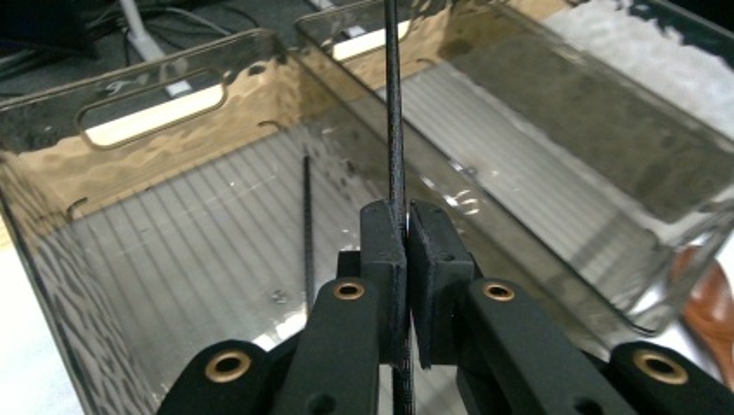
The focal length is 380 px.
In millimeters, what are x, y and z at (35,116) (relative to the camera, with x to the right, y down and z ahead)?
(-170, -47, 191)

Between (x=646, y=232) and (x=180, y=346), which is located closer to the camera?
(x=180, y=346)

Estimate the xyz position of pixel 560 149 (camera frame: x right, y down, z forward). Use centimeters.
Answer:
(16.0, -4.8, 31.1)

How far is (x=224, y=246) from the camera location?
23.0 cm

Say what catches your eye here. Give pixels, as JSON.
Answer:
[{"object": "black chopstick", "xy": [395, 130]}]

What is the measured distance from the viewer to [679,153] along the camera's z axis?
0.245m

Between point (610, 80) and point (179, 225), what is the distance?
301 millimetres

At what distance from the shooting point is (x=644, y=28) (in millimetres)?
357

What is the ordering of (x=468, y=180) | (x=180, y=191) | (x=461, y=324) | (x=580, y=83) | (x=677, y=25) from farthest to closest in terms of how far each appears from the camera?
1. (x=677, y=25)
2. (x=580, y=83)
3. (x=180, y=191)
4. (x=468, y=180)
5. (x=461, y=324)

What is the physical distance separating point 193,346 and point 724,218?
11.66 inches

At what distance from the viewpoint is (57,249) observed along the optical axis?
17.7 centimetres

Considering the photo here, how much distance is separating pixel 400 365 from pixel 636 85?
0.269 meters

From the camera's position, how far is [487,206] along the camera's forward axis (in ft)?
0.595

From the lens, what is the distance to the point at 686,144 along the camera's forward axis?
239mm

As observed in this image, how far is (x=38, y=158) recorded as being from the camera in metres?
0.205

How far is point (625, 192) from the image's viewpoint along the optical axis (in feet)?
0.949

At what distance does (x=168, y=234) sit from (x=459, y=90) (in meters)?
0.267

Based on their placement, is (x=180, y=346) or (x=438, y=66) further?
(x=438, y=66)
